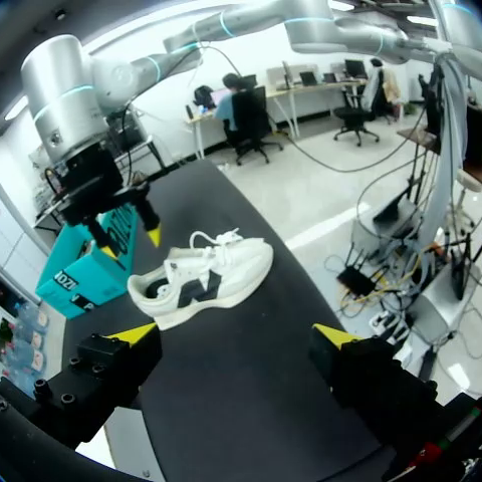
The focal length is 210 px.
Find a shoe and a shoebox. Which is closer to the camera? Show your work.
Shoe: at (212, 276), depth ~ 37.1 cm
Shoebox: at (80, 278), depth ~ 42.4 cm
Comparison: 37.1 < 42.4
Closer to the camera: shoe
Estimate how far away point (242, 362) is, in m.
0.316
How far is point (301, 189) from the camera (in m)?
1.897
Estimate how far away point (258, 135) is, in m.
2.272
